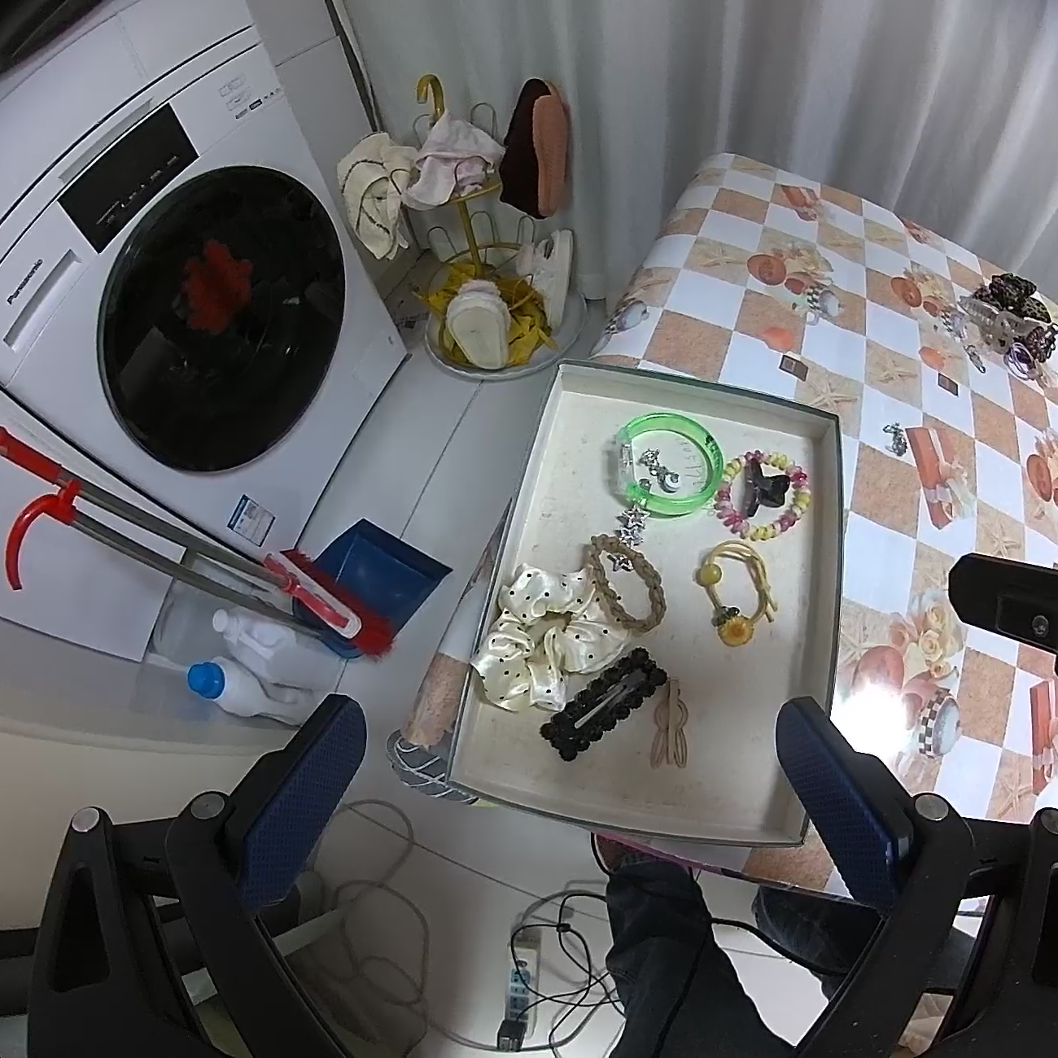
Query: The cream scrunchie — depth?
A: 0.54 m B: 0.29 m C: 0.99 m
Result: B
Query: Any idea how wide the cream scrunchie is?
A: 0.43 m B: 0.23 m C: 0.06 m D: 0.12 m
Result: C
